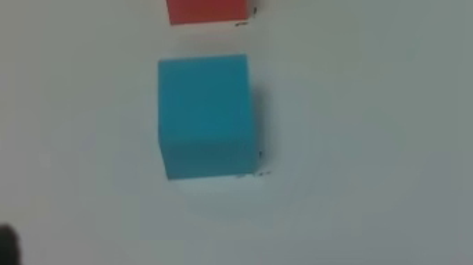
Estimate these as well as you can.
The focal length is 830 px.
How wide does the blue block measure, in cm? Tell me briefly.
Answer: The width of the blue block is 4.0 cm.
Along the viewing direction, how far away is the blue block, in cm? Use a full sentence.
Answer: Judging by eye, the blue block is 35.7 cm from the camera.
